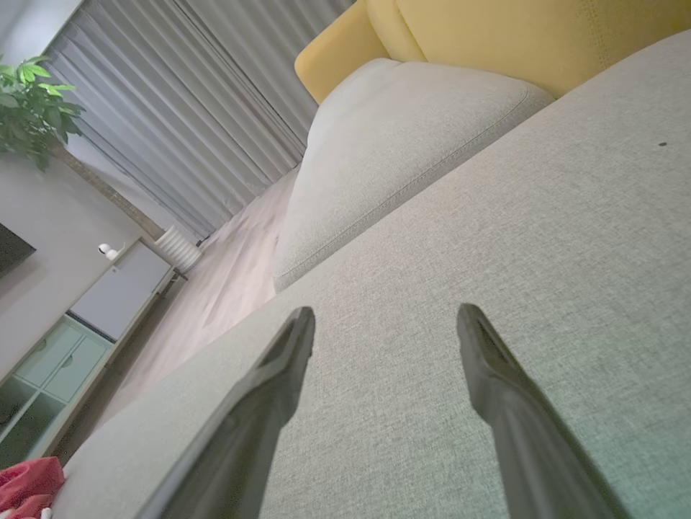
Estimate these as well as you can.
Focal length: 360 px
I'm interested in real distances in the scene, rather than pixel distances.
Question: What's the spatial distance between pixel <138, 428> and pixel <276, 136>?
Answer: Approximately 3.55 m

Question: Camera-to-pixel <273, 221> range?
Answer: Approximately 2.62 m

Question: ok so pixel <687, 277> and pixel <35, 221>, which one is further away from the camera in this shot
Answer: Pixel <35, 221>

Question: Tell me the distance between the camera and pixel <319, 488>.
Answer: Approximately 0.18 m

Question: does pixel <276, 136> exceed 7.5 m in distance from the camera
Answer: No

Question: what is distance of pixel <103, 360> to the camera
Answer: Approximately 2.16 m

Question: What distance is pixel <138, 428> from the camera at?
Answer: Approximately 0.42 m

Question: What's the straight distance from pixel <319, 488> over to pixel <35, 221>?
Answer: Approximately 3.37 m

